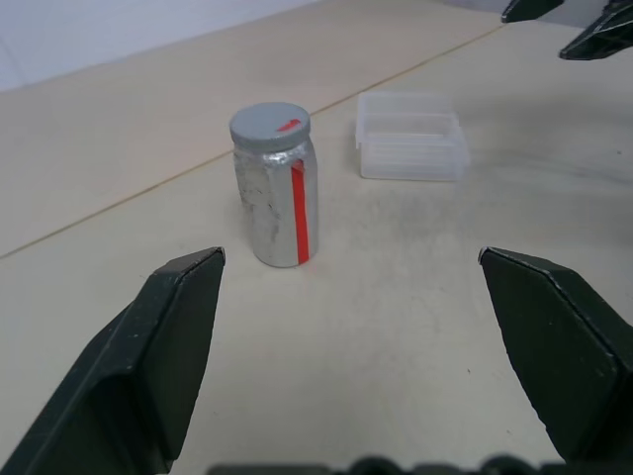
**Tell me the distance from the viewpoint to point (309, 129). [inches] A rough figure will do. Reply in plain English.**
Roughly 9 inches.

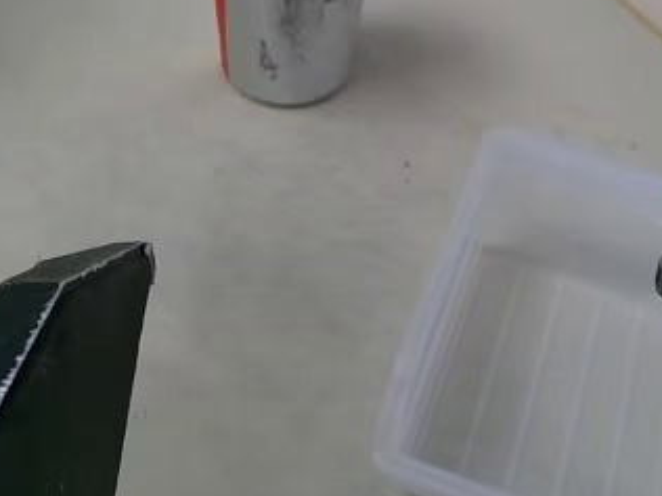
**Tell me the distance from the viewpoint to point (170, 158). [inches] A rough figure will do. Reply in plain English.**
Roughly 11 inches.

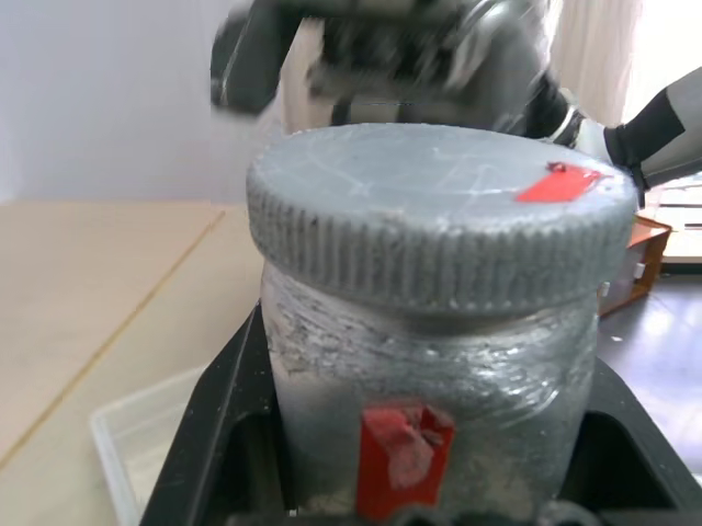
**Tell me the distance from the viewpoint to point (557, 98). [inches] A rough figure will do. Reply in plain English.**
Roughly 12 inches.

